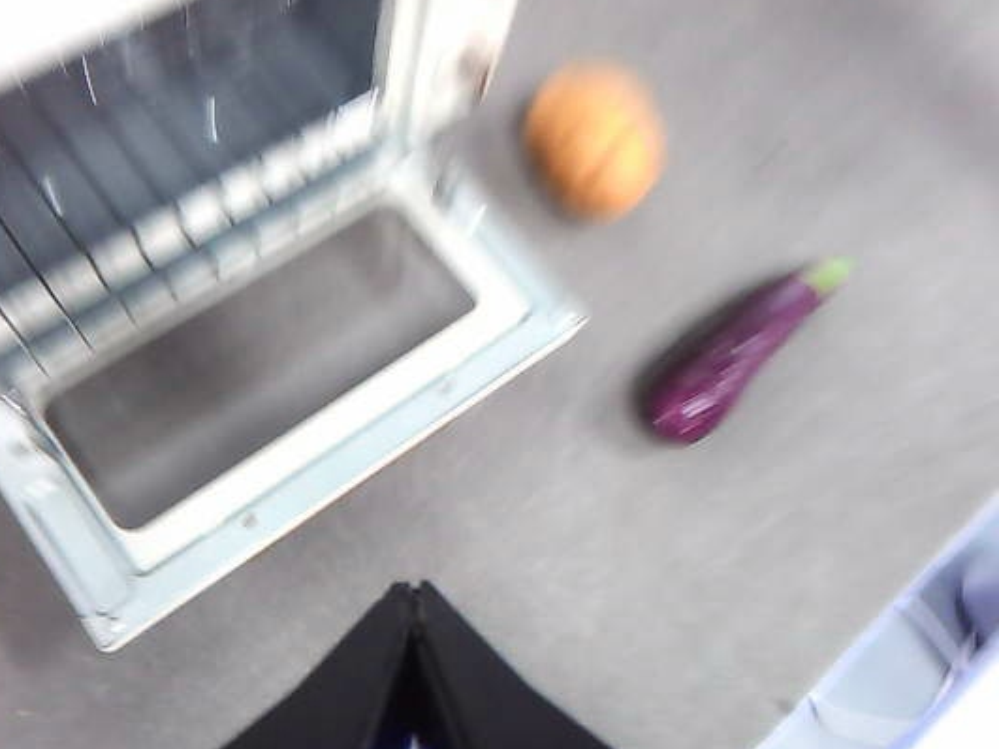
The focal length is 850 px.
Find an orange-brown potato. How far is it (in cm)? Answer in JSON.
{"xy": [595, 140], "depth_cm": 48.6}
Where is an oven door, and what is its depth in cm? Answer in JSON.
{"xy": [286, 388], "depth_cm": 48.4}
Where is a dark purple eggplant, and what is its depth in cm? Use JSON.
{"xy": [736, 349], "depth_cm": 48.1}
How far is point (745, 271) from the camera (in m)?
0.540
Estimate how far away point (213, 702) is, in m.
0.429
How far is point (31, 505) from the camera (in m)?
0.403
